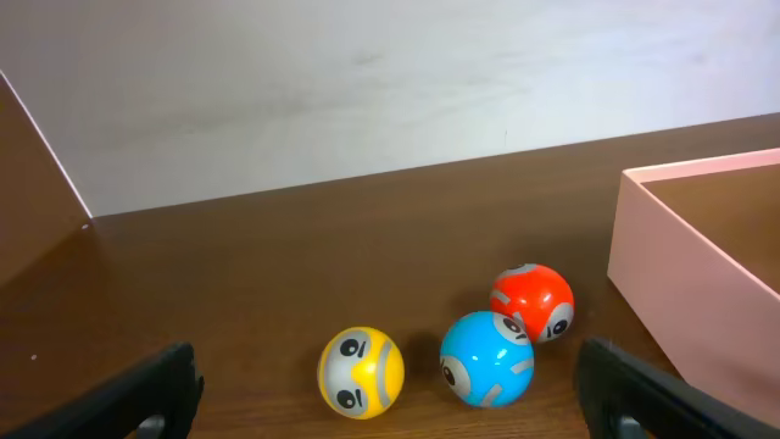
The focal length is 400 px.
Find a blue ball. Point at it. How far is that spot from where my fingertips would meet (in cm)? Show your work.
Where the fingertips would meet: at (387, 360), depth ≈ 9.5 cm
Blue ball: at (485, 357), depth ≈ 23.3 cm
Forward = object depth - fingertip depth = 23.3 - 9.5 = 13.8 cm
Right of the fingertips ≈ 5.6 cm
Down from the fingertips ≈ 4.7 cm
Straight-line distance = sqrt(forward^2 + right^2 + down^2) = sqrt(13.8^2 + 5.6^2 + 4.7^2) = 15.6 cm
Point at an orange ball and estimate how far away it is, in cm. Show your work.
Position in the image: (531, 296)
Opposite edges: (502, 273), (569, 326)
Apparent size = sqrt((569 - 502)^2 + (326 - 273)^2) = 85 px
True size ≈ 5.8 cm
Distance = focal length * true size / apparent size = 400 * 5.8 / 85 = 27.3 cm
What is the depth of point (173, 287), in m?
0.45
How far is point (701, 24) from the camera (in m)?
0.52
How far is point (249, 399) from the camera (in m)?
0.30
